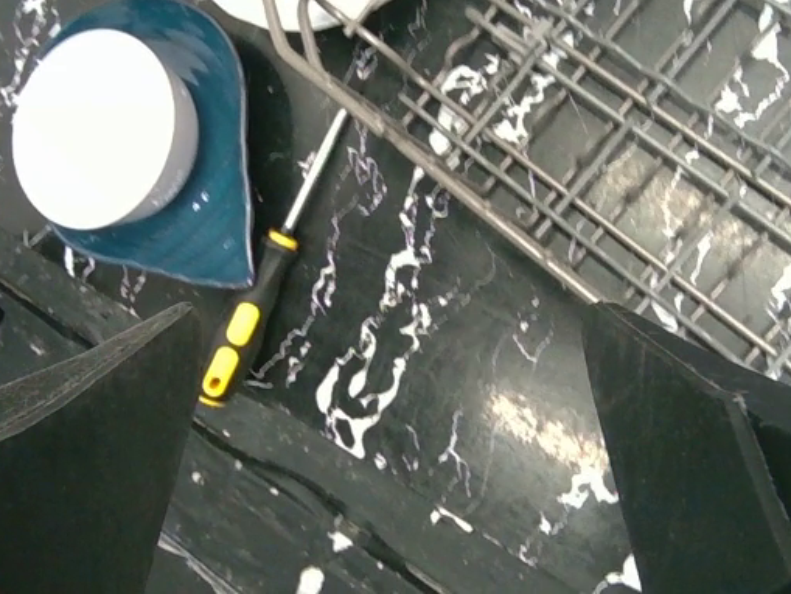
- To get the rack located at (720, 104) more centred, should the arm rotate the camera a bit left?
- no
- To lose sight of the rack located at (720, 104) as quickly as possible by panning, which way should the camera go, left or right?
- left
